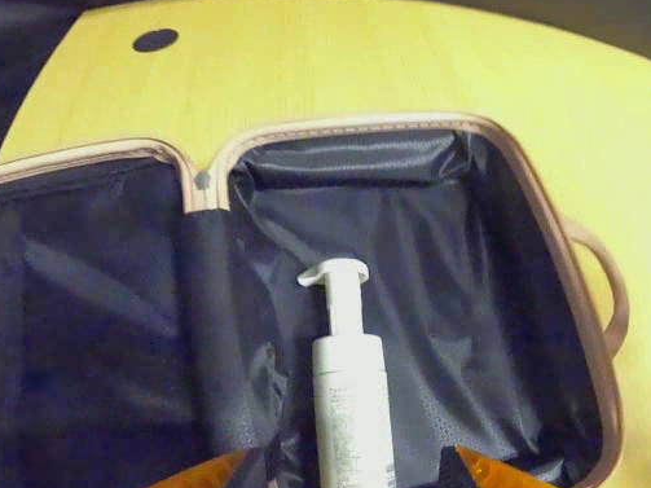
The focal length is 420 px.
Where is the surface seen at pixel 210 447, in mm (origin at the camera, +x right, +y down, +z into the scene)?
(-64, 120, 192)

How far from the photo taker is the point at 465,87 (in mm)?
431

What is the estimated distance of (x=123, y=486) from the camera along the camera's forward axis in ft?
0.593

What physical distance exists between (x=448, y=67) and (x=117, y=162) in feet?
1.250

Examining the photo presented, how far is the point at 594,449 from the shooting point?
0.206 m

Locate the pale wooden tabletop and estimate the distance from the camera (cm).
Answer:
[357, 62], 43.3 cm

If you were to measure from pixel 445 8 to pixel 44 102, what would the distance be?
572 millimetres

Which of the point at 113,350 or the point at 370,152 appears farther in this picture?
the point at 370,152

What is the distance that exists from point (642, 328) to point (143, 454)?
16.98 inches

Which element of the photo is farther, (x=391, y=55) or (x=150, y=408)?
(x=391, y=55)

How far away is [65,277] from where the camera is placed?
0.243m

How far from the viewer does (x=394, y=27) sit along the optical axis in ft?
1.573

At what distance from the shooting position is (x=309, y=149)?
0.305 meters

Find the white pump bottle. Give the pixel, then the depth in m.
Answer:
[353,405], 0.228 m

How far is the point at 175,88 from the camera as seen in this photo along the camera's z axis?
396mm

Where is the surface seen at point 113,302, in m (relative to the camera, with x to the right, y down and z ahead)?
(-0.135, 0.039, 0.238)

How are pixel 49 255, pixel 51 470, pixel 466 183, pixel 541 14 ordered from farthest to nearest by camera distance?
pixel 541 14 → pixel 466 183 → pixel 49 255 → pixel 51 470

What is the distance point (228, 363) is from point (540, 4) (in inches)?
28.65

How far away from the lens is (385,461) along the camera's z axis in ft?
0.706
